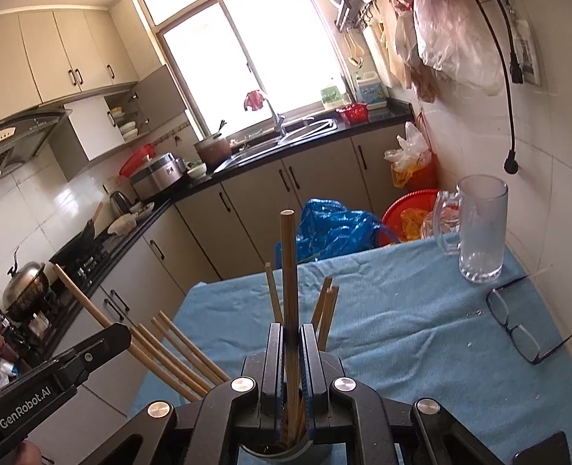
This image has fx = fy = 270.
the point at 138,92 or the point at 462,161 nearer camera: The point at 462,161
the point at 378,68 depth: 130 cm
the point at 274,252 camera depth: 166 cm
the point at 378,68–the point at 176,182 distance: 141 cm
